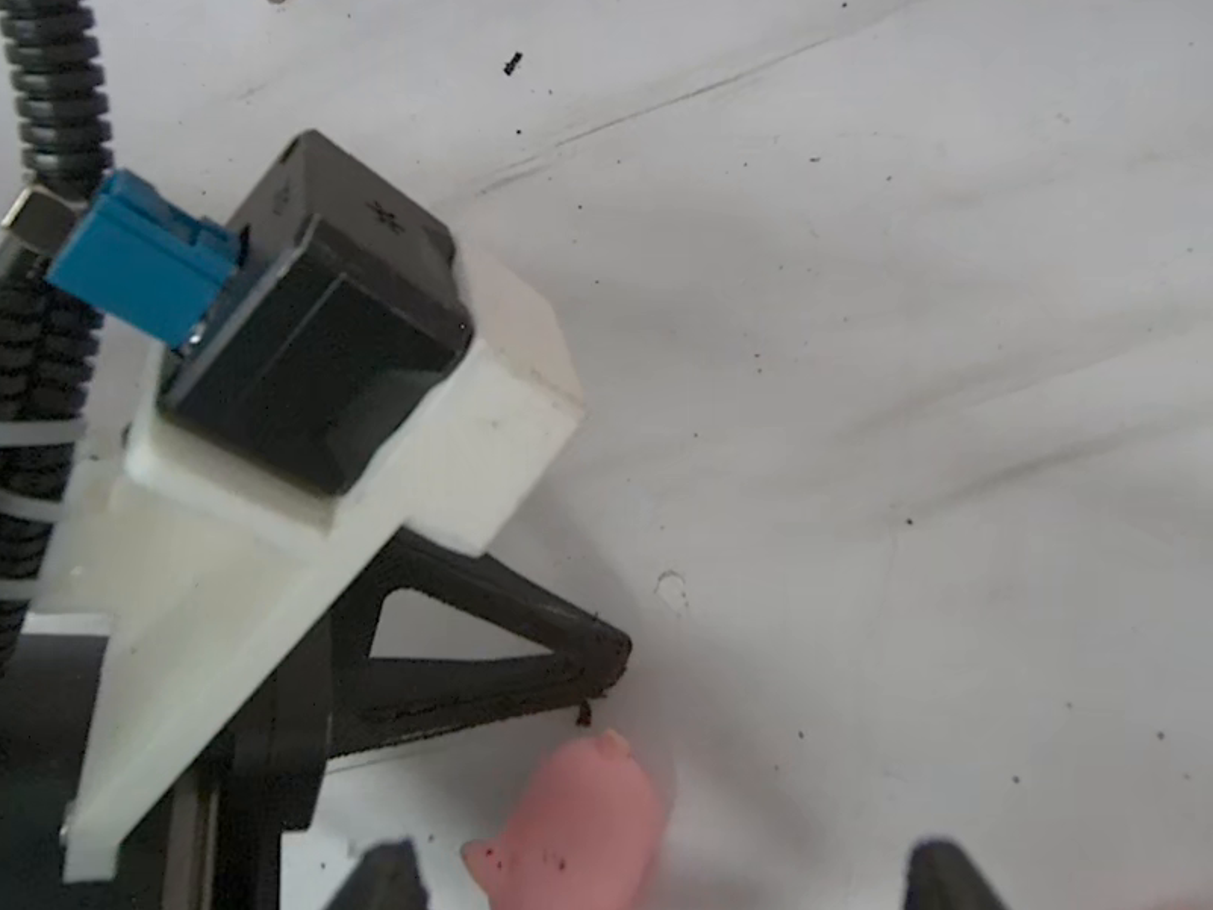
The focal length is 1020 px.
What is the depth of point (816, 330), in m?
0.257
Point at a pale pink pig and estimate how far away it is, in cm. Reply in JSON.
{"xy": [562, 872], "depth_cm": 22.4}
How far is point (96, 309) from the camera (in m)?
0.120
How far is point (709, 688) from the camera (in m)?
0.235
